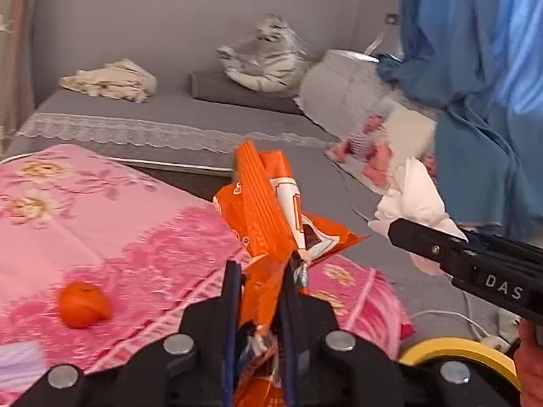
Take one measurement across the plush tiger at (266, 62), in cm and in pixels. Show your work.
Real size ≈ 41.0 cm
Edge pixels: (252, 40), (287, 93)
Apparent size = √((287 - 252)² + (93 - 40)²) = 64 px
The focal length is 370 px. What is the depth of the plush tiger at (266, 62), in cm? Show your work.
Depth = focal length · real size / apparent size = 370 · 41.0 / 64 = 237.0 cm
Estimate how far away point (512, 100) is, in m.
1.120
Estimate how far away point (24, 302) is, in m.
0.346
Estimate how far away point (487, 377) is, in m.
0.426
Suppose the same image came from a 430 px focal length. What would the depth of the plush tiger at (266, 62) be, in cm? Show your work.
Depth = focal length · real size / apparent size = 430 · 41.0 / 64 = 275.5 cm
